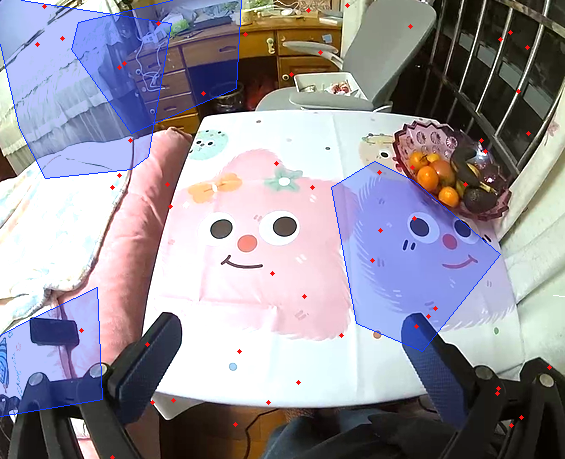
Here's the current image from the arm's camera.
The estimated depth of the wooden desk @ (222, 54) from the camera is 111.2 cm.
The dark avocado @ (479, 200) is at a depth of 36.8 cm.
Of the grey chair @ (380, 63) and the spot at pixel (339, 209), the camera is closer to the spot at pixel (339, 209).
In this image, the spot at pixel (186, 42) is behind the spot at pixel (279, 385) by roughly 71.1 cm.
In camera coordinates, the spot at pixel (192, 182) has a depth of 52.4 cm.
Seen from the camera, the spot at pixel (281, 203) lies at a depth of 47.8 cm.
